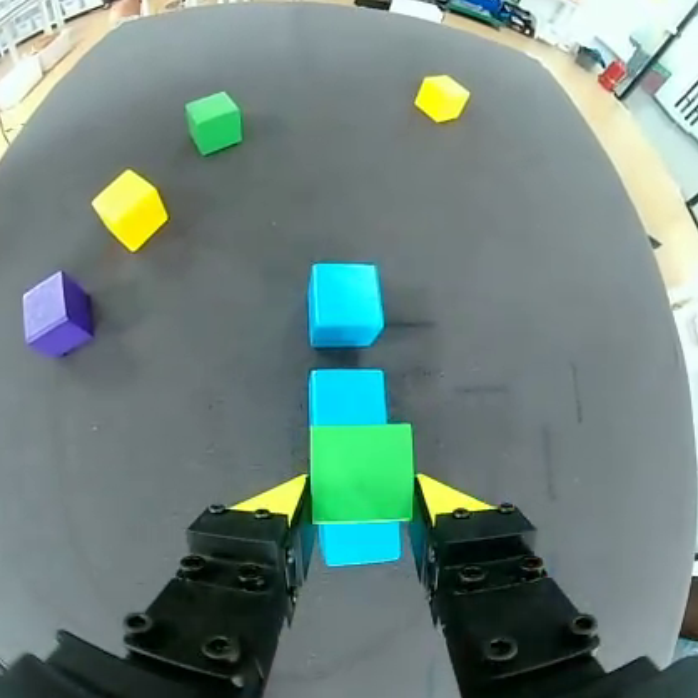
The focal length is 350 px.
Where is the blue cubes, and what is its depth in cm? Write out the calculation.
Position in the image: (344, 303)
Endpoints: (308, 305), (383, 305)
Size in pixels = 383 − 308 = 75 px
Actual size ≈ 3.2 cm
Depth = focal length × actual size ÷ size in pixels = 350 × 3.2 ÷ 75 = 14.9 cm
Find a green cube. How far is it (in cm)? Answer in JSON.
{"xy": [361, 470], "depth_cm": 9.5}
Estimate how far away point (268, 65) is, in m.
0.235
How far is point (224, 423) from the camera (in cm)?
15.1
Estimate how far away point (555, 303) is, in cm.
21.6
